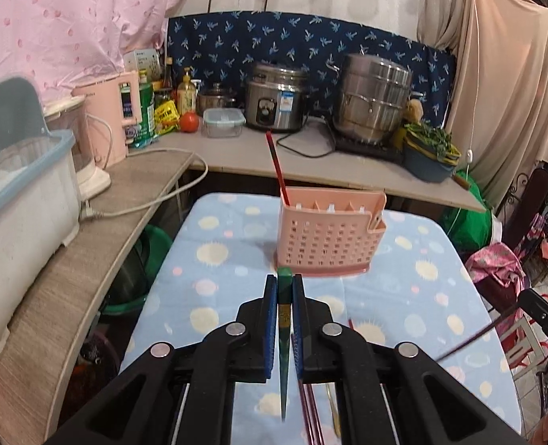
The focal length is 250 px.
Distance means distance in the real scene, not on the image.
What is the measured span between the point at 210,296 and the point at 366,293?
0.894 feet

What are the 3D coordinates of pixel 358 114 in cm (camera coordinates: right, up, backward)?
(29.0, 37.4, -75.6)

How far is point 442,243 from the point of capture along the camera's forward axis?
538 millimetres

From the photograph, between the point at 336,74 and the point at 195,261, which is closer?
the point at 195,261

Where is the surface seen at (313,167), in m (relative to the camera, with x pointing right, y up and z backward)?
(0.115, 0.161, -0.708)

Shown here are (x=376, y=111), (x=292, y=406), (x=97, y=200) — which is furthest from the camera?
(x=376, y=111)

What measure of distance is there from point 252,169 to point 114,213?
384 mm

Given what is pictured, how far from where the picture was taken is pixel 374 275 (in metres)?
0.443

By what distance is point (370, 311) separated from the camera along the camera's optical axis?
37.8cm

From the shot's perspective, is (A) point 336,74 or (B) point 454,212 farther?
(A) point 336,74

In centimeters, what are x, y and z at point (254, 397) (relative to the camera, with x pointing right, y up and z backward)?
(-2.8, -23.0, -26.3)

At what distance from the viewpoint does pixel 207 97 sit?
943 mm

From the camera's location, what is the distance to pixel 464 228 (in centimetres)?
83.7

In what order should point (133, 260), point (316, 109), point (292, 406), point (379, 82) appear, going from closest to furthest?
point (292, 406) → point (133, 260) → point (379, 82) → point (316, 109)

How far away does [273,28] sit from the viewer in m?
0.845

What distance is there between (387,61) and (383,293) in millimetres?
734

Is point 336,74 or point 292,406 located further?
point 336,74

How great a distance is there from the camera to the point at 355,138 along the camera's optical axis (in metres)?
0.824

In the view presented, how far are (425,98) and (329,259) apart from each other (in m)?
1.044

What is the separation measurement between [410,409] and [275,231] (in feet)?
1.601

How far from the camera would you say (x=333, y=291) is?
1.348ft

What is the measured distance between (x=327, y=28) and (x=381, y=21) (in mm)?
343

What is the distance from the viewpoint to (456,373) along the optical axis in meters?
0.267
